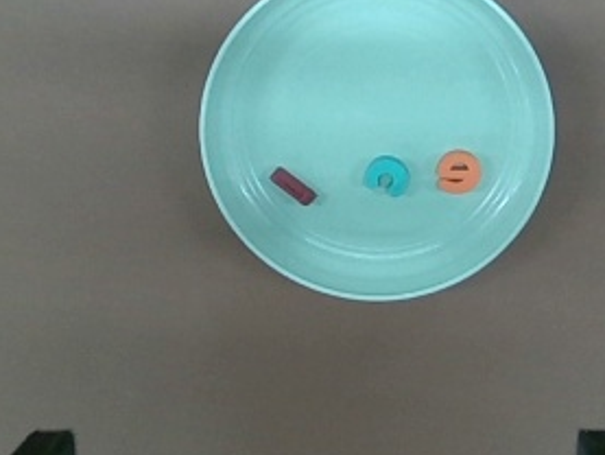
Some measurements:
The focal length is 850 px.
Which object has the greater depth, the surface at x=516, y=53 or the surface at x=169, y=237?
the surface at x=169, y=237
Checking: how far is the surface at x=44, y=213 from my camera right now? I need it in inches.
~20.9 inches
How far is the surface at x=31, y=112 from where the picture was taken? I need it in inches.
~20.0 inches
